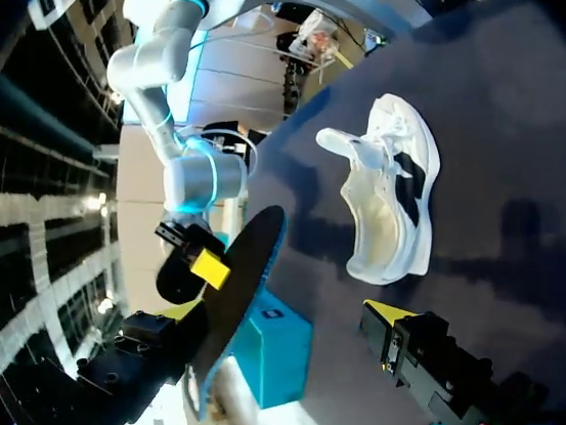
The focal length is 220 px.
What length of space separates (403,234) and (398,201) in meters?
0.040

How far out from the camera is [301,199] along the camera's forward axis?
0.619 metres

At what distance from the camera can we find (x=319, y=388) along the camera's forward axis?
1.422ft

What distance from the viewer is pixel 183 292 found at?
0.254m

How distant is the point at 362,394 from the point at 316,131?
2.149 ft

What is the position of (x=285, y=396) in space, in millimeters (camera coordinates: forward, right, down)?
(467, 5, 541)

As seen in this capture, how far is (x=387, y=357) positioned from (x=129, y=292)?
9.260 feet

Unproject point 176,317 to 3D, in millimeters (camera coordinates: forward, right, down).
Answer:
(78, -47, 46)

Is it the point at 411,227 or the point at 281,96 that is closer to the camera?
the point at 411,227

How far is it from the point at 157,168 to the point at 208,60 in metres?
1.393

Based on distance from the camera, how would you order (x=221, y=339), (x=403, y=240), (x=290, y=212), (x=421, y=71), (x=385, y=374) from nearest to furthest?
(x=221, y=339)
(x=403, y=240)
(x=421, y=71)
(x=385, y=374)
(x=290, y=212)

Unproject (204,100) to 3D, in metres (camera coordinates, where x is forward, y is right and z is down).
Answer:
(1.954, -0.824, -1.180)

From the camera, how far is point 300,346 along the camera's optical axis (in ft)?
1.621

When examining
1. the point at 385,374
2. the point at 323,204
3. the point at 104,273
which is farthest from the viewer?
the point at 104,273

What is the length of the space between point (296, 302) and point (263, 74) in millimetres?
2661

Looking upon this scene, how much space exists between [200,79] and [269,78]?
2.860ft

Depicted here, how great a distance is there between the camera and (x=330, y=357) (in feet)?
1.398

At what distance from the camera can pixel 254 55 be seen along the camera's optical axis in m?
2.210

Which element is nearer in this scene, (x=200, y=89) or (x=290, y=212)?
(x=290, y=212)

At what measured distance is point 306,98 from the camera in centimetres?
216.5

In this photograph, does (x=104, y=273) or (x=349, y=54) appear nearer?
(x=349, y=54)

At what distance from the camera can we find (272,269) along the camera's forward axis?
2.537 feet

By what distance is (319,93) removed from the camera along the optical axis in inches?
21.60
